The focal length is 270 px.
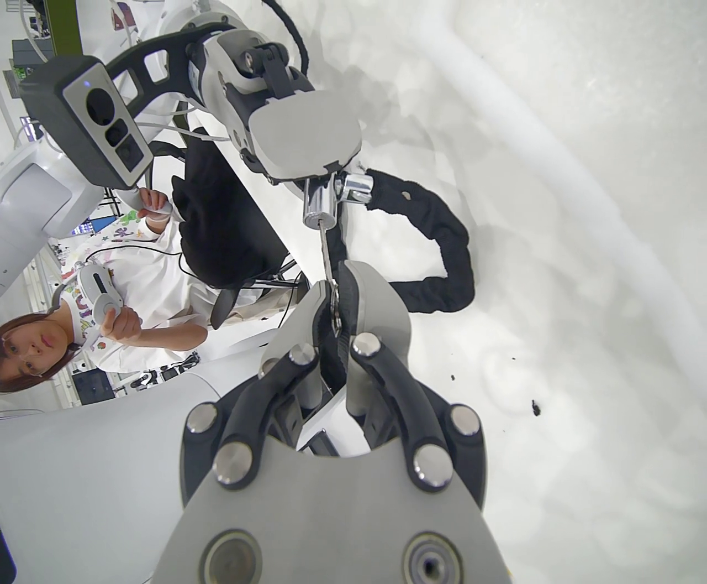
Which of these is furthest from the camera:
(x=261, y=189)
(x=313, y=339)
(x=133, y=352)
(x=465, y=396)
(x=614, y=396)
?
(x=133, y=352)

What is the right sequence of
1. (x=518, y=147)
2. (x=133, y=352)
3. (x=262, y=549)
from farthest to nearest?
(x=133, y=352)
(x=518, y=147)
(x=262, y=549)

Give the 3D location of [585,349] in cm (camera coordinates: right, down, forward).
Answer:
(16.6, 4.4, 16.8)

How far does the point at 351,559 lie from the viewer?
0.046 m

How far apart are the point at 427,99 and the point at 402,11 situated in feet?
0.204

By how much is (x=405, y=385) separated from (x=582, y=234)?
0.158 metres

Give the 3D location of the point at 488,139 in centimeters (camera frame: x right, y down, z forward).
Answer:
(9.6, -9.6, 16.5)

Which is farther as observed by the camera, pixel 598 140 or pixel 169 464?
pixel 169 464

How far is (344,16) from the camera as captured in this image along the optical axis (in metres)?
0.202

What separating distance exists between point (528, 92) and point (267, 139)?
0.124m

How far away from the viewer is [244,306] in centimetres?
89.1

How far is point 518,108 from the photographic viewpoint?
0.384 feet

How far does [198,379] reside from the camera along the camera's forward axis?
1.368 ft

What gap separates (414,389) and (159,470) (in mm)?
395

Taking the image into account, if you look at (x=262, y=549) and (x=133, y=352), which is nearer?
(x=262, y=549)

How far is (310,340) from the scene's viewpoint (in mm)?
94

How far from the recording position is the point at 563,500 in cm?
21.7

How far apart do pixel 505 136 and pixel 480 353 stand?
178mm

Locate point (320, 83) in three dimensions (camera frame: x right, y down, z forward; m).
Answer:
(-0.021, -0.196, 0.248)

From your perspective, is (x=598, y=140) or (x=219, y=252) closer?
(x=598, y=140)

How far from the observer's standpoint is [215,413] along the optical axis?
68 mm

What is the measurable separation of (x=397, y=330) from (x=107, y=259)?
0.932m

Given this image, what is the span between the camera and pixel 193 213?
0.478m
